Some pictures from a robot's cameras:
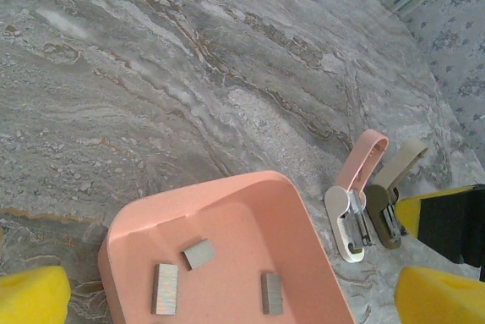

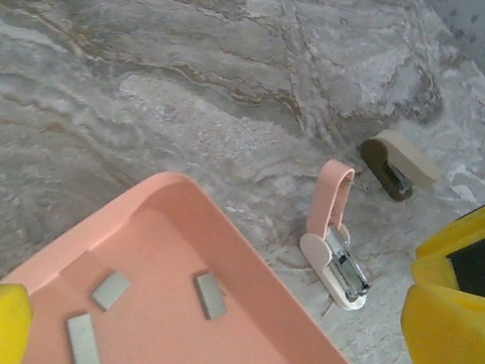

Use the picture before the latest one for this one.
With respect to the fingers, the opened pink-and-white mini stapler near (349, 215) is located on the right.
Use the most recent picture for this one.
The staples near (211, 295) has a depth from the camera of 24 centimeters.
